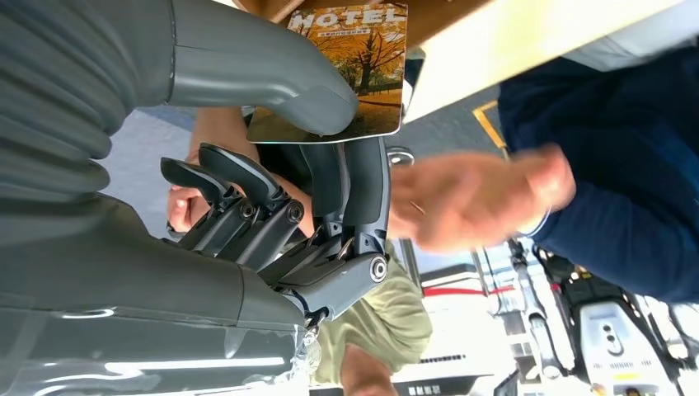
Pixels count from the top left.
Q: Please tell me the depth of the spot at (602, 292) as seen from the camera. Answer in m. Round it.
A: around 1.58m
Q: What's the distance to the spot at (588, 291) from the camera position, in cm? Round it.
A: around 161cm
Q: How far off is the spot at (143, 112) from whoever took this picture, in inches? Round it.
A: around 58in
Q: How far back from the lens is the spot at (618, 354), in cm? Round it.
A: around 145cm
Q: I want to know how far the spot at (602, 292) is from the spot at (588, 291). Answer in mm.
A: around 50mm
